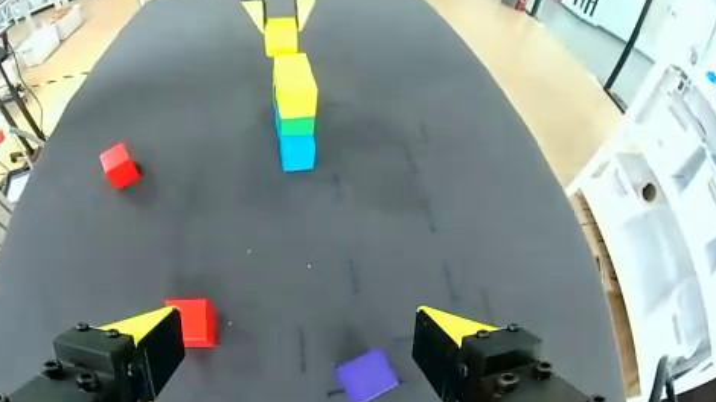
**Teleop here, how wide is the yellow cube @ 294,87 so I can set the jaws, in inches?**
Roughly 1.3 in

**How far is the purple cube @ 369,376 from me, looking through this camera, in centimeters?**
Roughly 18.0 cm

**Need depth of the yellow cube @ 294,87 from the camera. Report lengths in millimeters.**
Roughly 248 mm

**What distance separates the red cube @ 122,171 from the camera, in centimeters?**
Roughly 27.8 cm

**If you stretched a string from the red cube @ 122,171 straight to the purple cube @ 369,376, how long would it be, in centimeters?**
Roughly 28.1 cm

